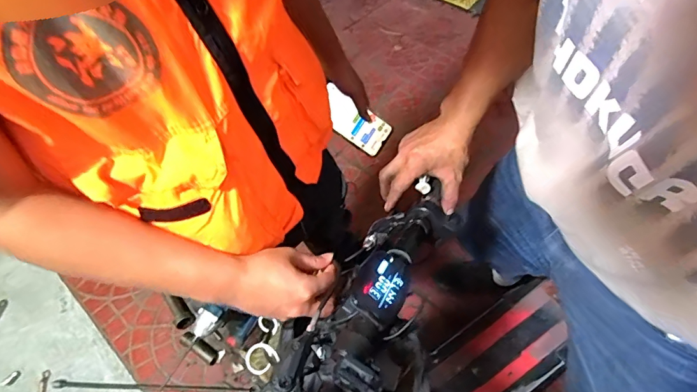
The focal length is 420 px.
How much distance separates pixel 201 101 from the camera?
1.299ft

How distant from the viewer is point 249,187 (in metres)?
0.46

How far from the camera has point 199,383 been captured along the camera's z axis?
1.20 m

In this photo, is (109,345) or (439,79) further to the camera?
(439,79)

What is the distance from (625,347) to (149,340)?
123.6cm

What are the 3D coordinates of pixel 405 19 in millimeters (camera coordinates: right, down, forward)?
(294, -902, 2180)

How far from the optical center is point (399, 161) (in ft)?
2.01

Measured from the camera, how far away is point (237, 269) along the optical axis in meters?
0.45

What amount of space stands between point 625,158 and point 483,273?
1008mm

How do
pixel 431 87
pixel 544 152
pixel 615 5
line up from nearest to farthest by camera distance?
pixel 615 5 → pixel 544 152 → pixel 431 87

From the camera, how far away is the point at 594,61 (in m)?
0.29

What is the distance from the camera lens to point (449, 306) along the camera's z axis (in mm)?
1316

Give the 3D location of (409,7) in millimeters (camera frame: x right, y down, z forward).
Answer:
(325, -990, 2239)

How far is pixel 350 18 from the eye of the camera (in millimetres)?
2188

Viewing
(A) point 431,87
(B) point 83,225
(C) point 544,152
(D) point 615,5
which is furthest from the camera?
(A) point 431,87

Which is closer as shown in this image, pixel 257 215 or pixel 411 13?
pixel 257 215

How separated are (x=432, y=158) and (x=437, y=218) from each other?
8.5 cm

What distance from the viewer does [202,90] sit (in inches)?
15.50

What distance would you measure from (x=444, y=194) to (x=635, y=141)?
32.3cm

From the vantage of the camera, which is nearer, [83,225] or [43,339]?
[83,225]

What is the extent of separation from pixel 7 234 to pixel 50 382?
46.04 inches

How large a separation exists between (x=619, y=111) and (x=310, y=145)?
371 millimetres

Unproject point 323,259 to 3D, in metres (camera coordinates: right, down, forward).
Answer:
(-0.030, 0.078, 0.521)
